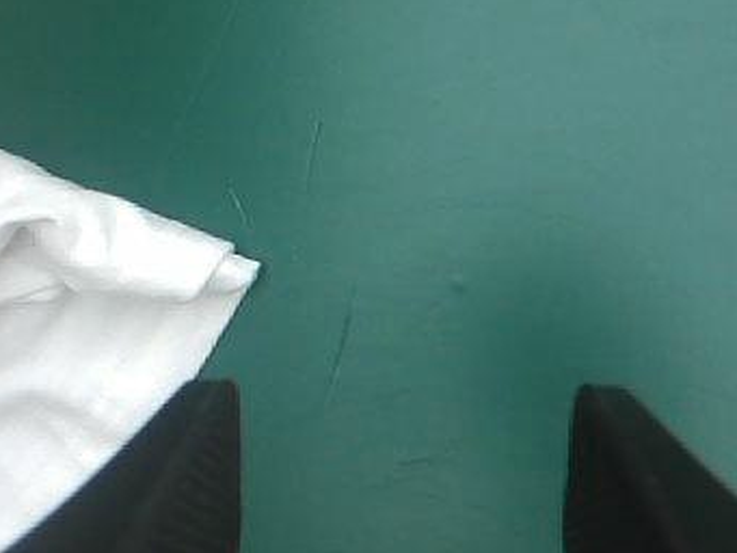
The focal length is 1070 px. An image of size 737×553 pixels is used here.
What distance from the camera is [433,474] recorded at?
0.334 m

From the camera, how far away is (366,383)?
33.8 centimetres

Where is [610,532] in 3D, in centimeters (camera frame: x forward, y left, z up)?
(10.3, -2.3, -2.4)

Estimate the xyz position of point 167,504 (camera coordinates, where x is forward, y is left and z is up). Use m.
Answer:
(0.093, 0.017, -0.019)

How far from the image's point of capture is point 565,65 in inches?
12.92

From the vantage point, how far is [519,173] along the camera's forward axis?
33.0 centimetres

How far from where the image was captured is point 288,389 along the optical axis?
0.342 m

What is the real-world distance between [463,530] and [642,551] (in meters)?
0.245

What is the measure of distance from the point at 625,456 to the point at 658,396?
0.758ft

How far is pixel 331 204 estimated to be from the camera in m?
0.340

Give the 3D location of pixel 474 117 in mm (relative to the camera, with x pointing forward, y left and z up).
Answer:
(333, -33, 50)

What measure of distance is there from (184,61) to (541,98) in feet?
0.385

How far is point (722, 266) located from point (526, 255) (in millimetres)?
58

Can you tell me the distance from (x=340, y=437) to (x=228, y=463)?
22.6 centimetres

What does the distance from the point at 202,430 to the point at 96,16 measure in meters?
0.279

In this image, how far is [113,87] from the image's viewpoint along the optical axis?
353 mm

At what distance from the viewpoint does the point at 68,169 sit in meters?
0.355

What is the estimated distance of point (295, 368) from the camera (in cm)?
34.1
